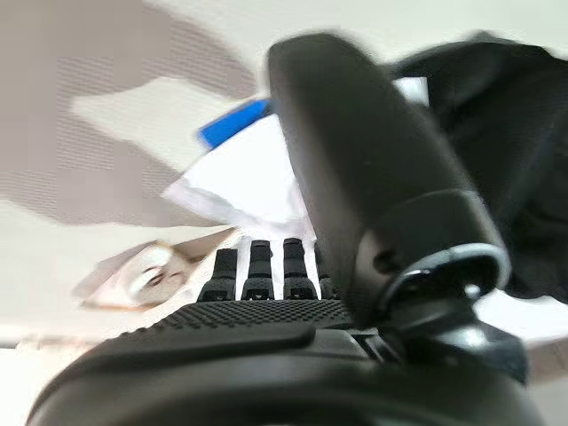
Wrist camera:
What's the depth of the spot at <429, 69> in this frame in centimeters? Roughly 15.8 centimetres from the viewpoint.
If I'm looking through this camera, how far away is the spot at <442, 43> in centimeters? It's about 15.9 centimetres away.
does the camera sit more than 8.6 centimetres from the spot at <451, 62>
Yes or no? yes
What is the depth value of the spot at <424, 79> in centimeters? The depth is 16.0 centimetres.
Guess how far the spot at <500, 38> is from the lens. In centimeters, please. Roughly 16.3 centimetres.
